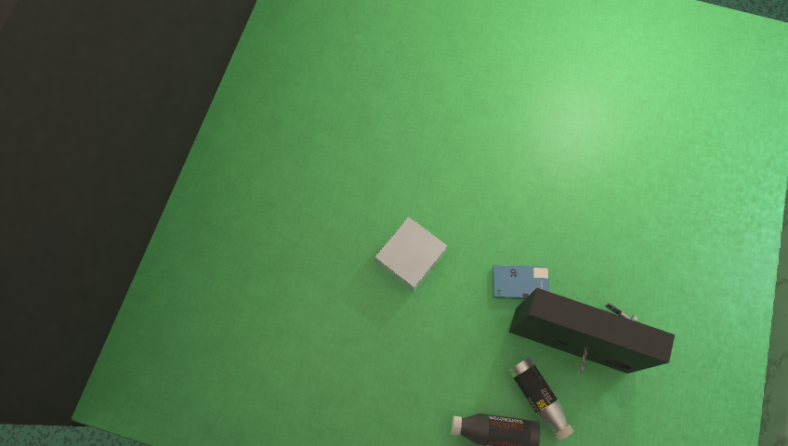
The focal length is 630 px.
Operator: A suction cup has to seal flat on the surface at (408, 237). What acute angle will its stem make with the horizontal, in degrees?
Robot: 90
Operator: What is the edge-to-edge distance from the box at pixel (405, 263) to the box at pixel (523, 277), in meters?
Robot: 0.089
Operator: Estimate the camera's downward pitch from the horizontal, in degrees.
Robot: 71
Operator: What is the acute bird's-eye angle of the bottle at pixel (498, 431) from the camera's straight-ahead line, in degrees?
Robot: 84
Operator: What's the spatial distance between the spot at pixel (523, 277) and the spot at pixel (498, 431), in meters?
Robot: 0.275
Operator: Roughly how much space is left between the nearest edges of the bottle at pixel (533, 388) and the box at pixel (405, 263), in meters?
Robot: 0.213
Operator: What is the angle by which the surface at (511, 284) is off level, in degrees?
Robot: 0
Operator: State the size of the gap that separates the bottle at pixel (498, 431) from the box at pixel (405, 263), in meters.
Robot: 0.223
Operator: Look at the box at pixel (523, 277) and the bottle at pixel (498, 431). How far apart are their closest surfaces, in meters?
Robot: 0.203
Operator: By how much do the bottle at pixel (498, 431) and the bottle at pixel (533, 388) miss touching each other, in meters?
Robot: 0.007
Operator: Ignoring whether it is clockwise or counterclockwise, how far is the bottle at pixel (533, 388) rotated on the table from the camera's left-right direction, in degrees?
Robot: 59
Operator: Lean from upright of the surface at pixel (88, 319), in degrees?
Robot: 0
